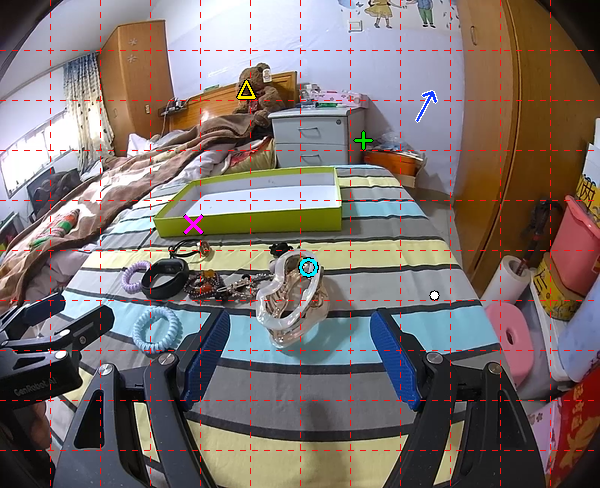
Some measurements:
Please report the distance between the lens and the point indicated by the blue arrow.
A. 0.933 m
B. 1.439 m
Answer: A
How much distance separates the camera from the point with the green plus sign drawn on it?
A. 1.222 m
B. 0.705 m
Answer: A
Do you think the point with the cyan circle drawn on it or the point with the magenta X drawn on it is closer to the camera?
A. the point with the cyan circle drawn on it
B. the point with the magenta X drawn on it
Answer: A
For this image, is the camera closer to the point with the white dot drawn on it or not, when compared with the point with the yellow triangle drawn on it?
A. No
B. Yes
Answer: B
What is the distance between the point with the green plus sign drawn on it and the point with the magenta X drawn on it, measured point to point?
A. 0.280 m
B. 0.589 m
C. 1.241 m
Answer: C
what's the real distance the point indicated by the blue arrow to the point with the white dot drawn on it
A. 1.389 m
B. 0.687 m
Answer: A
